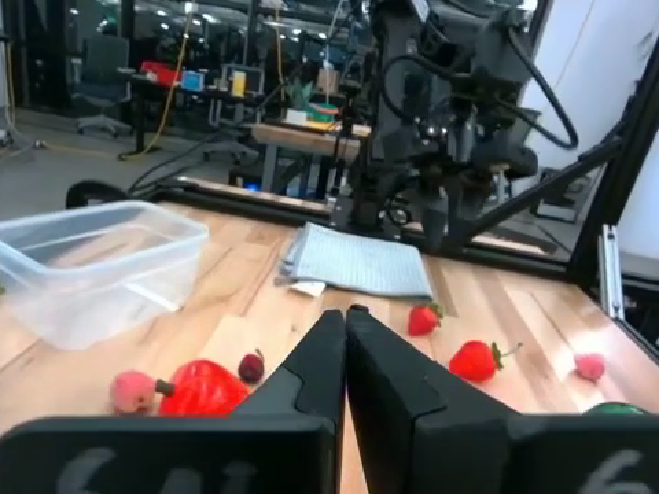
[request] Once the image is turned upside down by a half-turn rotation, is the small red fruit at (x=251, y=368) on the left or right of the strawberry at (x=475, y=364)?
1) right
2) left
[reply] 1) right
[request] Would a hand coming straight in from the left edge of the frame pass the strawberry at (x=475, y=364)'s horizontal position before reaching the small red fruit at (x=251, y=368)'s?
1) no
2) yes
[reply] 1) no
